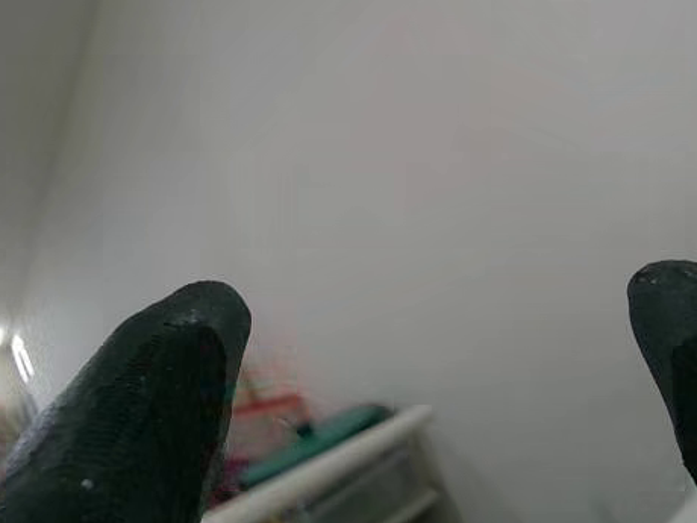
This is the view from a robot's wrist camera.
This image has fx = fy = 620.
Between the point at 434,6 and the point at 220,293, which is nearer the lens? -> The point at 220,293
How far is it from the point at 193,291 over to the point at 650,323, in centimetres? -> ~6.8 centimeters
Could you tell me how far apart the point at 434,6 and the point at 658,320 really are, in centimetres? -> ~90.3 centimeters
